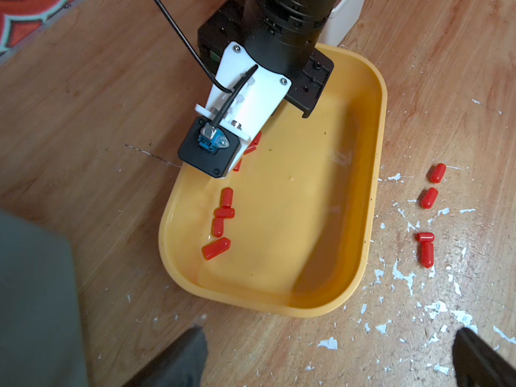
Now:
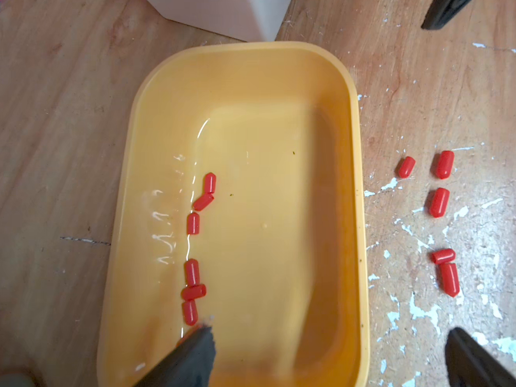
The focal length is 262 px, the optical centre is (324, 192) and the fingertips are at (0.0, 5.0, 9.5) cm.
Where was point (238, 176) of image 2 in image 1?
[278, 137]
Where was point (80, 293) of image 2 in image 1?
[129, 190]
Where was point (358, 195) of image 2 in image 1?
[374, 174]
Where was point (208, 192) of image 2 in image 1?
[253, 142]
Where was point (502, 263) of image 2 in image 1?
[468, 255]
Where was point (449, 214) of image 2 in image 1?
[435, 210]
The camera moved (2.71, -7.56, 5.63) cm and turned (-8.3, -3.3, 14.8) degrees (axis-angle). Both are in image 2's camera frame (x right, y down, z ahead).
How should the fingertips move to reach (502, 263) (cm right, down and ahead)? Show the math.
Match in image 1: (468, 255)
Lens distortion: small
Without the rotation = (468, 255) rotated by (8.3, 3.3, -14.8) degrees = (493, 177)
Shift in y = 177 - 263 = -86 px
Pixels from centre = 177 - 192 = -15 px
Depth = (focal length * move down - pixels from centre * move ahead) / shift = (262 * (-7.56) - (-15) * 5.63) / (-86) = (-1980.72 - (-84.45)) / (-86) = -1896.27 / (-86) = 22.0 cm
Right of the camera: about 15.0 cm
Down from the camera: about 5.6 cm
Offset = (right, down, depth) - fingertips = (15.0, 5.6, 22.0) - (0.0, 5.0, 9.5) = (15.0, 0.6, 12.5) cm
Between the fingers? no
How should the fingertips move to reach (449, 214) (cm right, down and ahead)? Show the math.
Match in image 1: (435, 210)
Lens distortion: small
Without the rotation = (435, 210) rotated by (8.3, 3.3, -14.8) degrees = (450, 140)
Shift in y = 140 - 214 = -74 px
Pixels from centre = 140 - 192 = -52 px
Depth = (focal length * move down - pixels from centre * move ahead) / shift = (262 * (-7.56) - (-52) * 5.63) / (-74) = (-1980.72 - (-292.76)) / (-74) = -1687.96 / (-74) = 22.8 cm
Right of the camera = (x - centre x) * depth / focal length = (449 - 324) * 22.8 / 262 = 10.9 cm
Down from the camera = (y - centre y) * depth / focal length = (214 - 192) * 22.8 / 262 = 1.9 cm
Offset = (right, down, depth) - fingertips = (10.9, 1.9, 22.8) - (0.0, 5.0, 9.5) = (10.9, -3.1, 13.3) cm
Between the fingers? no
